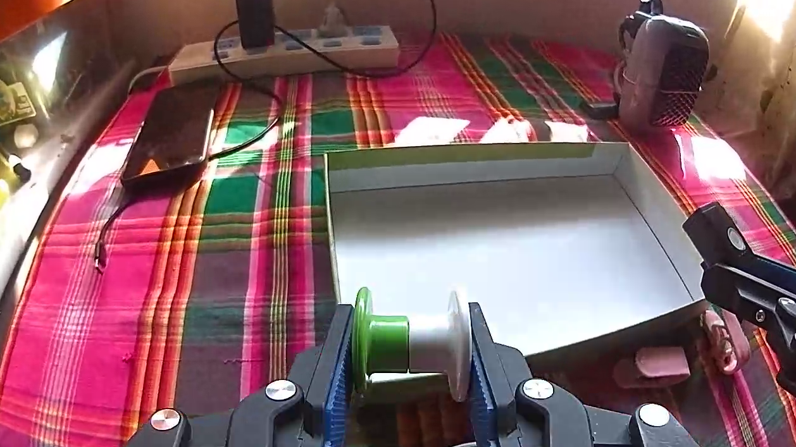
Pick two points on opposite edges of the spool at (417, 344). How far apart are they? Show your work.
Real size ~ 3.1 cm
Opposite edges: (351, 343), (470, 345)
Size in the image = sqrt((470 - 351)**2 + (345 - 343)**2) = 119 px
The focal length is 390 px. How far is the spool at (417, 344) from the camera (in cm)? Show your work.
Depth = focal length * real size / size in the image = 390 * 3.1 / 119 = 10.2 cm
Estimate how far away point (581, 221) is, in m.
0.263
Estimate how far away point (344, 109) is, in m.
0.337
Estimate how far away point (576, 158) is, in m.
0.281
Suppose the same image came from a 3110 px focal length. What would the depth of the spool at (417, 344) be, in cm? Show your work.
Depth = focal length * real size / size in the image = 3110 * 3.1 / 119 = 81.0 cm
